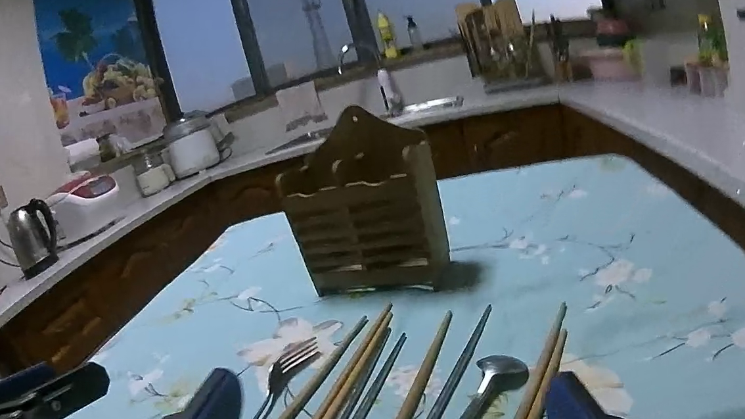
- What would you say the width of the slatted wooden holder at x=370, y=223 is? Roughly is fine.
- Around 16 cm
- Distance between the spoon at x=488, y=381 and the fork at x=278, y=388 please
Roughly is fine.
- Around 17 cm
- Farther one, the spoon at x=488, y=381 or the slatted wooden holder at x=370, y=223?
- The slatted wooden holder
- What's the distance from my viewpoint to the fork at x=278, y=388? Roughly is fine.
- Around 31 cm
